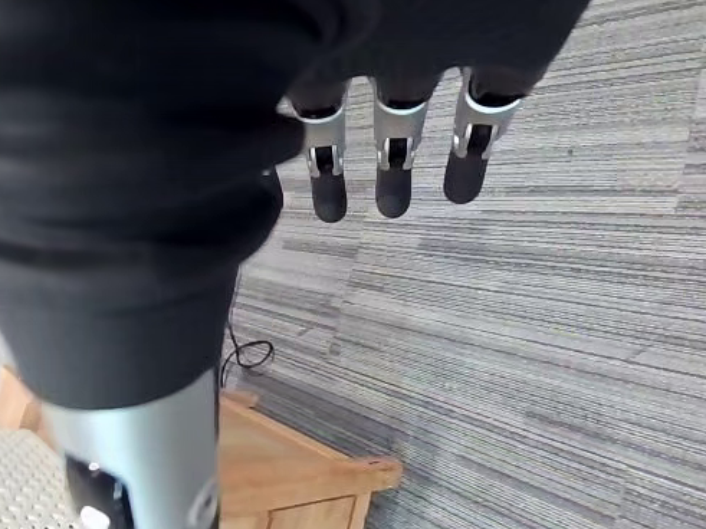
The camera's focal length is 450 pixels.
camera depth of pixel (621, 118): 59.0 centimeters
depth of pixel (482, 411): 59.2 centimeters
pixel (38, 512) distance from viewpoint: 31.3 centimeters
